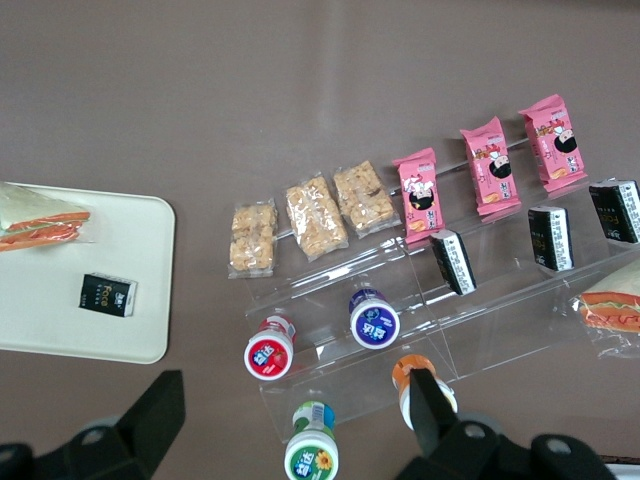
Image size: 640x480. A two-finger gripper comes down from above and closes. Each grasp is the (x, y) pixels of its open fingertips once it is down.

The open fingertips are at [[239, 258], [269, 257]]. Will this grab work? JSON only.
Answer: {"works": false, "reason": "too_narrow"}

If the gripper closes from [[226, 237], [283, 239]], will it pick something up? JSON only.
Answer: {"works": true}

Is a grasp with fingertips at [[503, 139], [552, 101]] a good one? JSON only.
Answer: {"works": false, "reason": "off_balance"}

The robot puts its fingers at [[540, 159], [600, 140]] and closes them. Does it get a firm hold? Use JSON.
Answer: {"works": false, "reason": "finger_hits_object"}

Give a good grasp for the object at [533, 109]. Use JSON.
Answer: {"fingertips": [[515, 153], [577, 139]]}

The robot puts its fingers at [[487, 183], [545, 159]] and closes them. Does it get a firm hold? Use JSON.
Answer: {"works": false, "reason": "finger_hits_object"}

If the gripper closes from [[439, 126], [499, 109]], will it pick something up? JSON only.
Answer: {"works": false, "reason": "slips"}

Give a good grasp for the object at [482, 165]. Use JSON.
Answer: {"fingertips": [[457, 189], [511, 155]]}

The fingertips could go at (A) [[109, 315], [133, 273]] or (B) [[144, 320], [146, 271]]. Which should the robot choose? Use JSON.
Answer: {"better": "A", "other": "misses"}

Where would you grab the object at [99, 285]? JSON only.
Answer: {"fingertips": [[98, 314], [103, 265]]}

